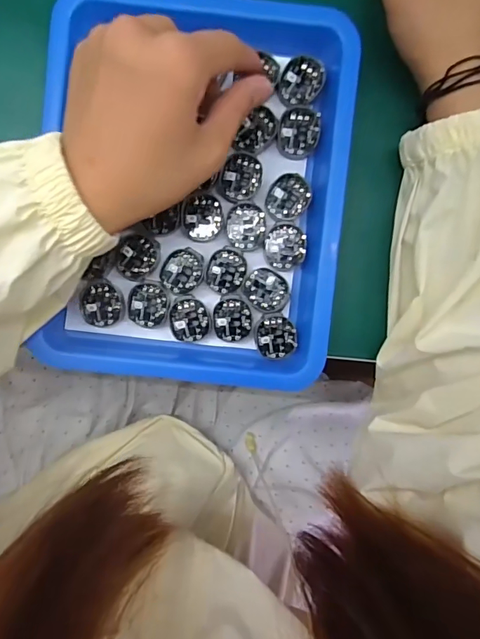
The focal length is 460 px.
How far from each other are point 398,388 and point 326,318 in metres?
0.070

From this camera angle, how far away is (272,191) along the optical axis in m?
0.279

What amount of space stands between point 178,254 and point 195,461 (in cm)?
19.8

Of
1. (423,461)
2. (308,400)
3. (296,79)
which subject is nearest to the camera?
(423,461)

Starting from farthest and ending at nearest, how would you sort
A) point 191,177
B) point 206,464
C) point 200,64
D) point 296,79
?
point 206,464, point 296,79, point 191,177, point 200,64

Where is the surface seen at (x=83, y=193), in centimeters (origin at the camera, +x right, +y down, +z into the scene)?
(-7.1, -5.7, 20.5)

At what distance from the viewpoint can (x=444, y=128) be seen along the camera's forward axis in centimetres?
24.5

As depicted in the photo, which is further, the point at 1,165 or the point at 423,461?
the point at 423,461

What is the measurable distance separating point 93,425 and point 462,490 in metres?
0.316

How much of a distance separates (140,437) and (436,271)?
279mm

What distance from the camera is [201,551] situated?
260mm

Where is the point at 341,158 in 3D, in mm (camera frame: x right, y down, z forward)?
(58, -93, 265)

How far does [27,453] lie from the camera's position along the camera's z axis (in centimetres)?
40.6

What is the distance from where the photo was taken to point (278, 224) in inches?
11.05

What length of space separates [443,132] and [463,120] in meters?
0.010

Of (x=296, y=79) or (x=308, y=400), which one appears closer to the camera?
(x=296, y=79)

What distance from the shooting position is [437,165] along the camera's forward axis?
9.76 inches

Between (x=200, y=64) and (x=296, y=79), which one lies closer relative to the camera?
(x=200, y=64)

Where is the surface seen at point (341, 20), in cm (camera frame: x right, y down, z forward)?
(5.7, -16.9, 25.9)

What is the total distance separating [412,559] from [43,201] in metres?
0.242

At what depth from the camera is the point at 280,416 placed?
0.459m

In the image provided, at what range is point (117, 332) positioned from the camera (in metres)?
0.280

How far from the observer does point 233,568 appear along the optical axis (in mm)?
255
